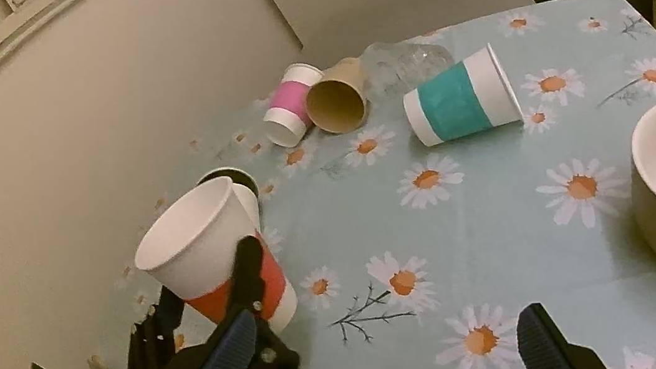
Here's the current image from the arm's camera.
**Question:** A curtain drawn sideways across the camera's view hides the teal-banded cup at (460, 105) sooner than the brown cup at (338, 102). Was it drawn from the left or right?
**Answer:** right

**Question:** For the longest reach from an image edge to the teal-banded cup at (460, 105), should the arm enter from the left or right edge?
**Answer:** left

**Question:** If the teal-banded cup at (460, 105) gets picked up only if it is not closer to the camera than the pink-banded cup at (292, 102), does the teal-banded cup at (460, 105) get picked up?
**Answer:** no

